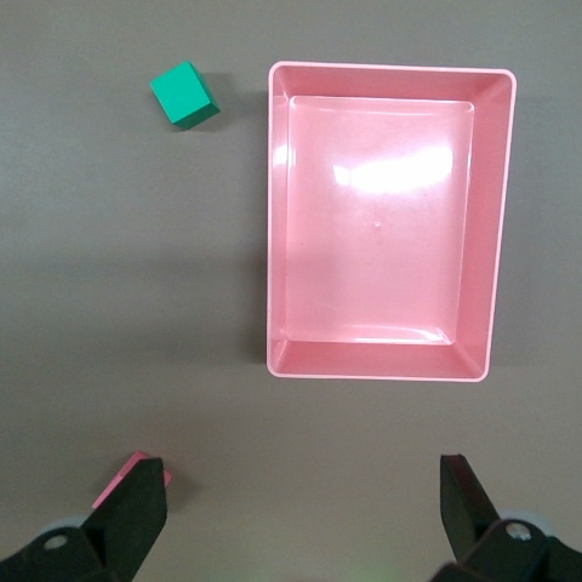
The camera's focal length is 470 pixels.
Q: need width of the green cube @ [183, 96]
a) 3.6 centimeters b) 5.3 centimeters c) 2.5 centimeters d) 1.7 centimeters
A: b)
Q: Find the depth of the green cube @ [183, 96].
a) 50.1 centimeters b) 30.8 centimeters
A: a)
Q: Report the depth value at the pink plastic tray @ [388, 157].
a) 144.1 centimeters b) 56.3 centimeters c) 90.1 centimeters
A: b)
